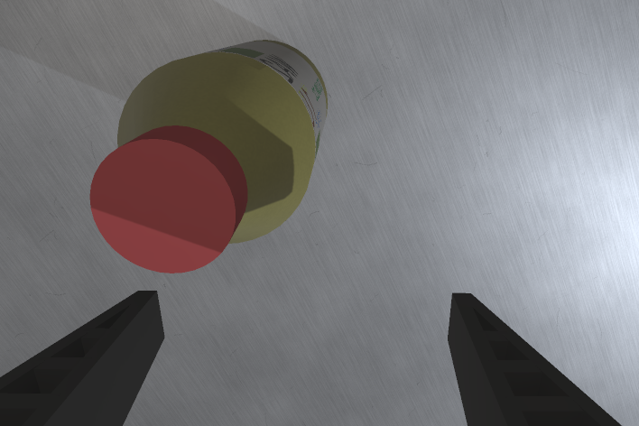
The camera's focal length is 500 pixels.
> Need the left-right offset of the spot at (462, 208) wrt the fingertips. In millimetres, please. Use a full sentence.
Lining my fingers up with the spot at (462, 208) takes a sideways move of 66 mm to the right.
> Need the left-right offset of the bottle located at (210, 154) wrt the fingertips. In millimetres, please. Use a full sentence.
Lining my fingers up with the bottle located at (210, 154) takes a sideways move of 19 mm to the left.
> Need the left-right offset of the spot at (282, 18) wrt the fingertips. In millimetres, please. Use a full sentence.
Lining my fingers up with the spot at (282, 18) takes a sideways move of 21 mm to the left.
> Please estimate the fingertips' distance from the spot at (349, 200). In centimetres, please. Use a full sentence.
The gap between the jaw tips and the spot at (349, 200) is about 14.5 cm.
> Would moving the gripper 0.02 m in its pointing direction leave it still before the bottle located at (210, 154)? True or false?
False
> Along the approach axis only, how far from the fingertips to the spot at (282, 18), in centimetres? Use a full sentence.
Measured along the approach axis, the fingertips are short of the spot at (282, 18) by 14.4 cm.
